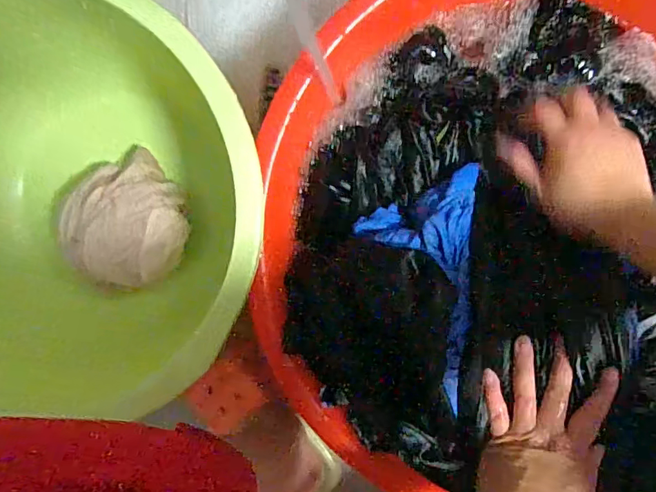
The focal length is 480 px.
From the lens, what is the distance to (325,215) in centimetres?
44.3

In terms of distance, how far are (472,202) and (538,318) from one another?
0.373 ft

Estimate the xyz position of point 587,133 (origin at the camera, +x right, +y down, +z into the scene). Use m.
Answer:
(0.215, -0.093, 0.371)

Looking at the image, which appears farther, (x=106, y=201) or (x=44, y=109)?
(x=44, y=109)

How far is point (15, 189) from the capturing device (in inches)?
22.47

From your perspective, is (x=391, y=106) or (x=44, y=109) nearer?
(x=391, y=106)

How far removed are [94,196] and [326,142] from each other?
24.7 cm

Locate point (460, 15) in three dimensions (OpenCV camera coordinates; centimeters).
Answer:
(12.3, -20.9, 43.6)

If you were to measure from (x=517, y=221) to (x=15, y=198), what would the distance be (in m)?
0.525

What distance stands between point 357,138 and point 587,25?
0.789 ft

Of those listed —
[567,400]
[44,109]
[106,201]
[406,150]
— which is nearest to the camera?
[567,400]

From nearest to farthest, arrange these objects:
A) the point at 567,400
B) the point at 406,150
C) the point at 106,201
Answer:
1. the point at 567,400
2. the point at 406,150
3. the point at 106,201

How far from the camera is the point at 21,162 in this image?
56.9cm

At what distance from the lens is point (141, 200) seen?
1.736 feet

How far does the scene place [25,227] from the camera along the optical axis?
0.593 metres

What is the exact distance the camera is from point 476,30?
43.6 cm

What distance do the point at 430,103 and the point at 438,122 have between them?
0.020 metres

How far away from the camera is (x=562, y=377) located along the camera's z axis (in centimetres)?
36.3

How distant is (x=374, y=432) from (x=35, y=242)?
0.455 m

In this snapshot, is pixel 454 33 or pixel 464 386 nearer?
pixel 464 386

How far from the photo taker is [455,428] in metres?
0.367

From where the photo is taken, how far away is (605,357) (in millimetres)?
361

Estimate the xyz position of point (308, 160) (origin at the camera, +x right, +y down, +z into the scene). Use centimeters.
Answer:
(-1.4, -7.7, 44.6)
